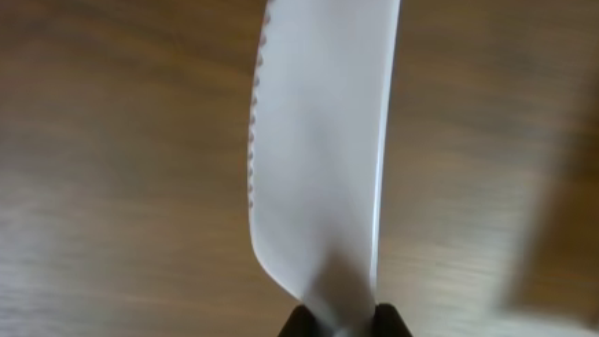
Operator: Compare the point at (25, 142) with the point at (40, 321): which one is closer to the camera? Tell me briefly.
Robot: That's the point at (25, 142).
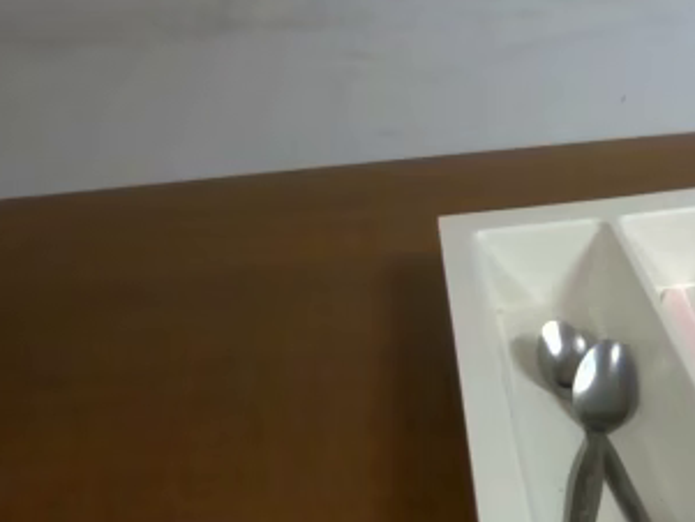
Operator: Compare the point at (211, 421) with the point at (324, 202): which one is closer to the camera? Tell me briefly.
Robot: That's the point at (211, 421).
